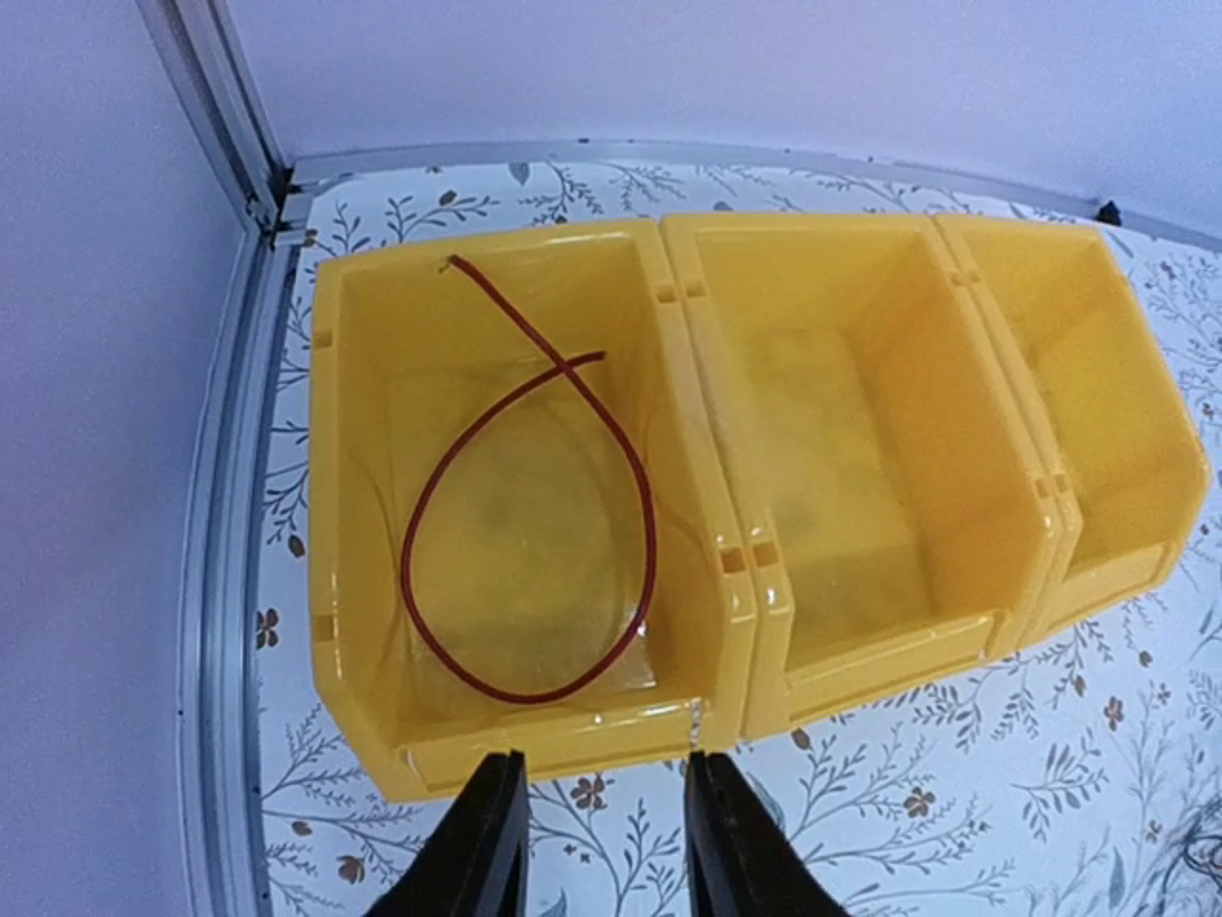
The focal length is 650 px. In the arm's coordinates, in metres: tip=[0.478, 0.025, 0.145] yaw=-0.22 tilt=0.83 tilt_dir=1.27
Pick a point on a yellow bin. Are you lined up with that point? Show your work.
Yellow bin: pixel (527, 562)
Going straight down, the gripper lands at: (577, 741)
Error right in the image ≈ -0.018 m
Error up in the image ≈ 0.066 m
Image right, in the arm's axes = (cos(yaw), sin(yaw)) = (cos(-0.22), sin(-0.22)) = (0.976, -0.218)
Image up, in the arm's axes = (-sin(yaw), cos(yaw)) = (0.218, 0.976)
Move = error right * image right + error up * image up = -0.018 * (0.976, -0.218) + 0.066 * (0.218, 0.976) = (-0.003, 0.068) m
Goal = tip + move = (0.478, 0.025) + (-0.003, 0.068) = (0.475, 0.093) m
Length of the move = sqrt((-0.003)^2 + 0.068^2) = 0.068 m
Lined up (within 0.02 m)? 0.068 >= 0.02, so no
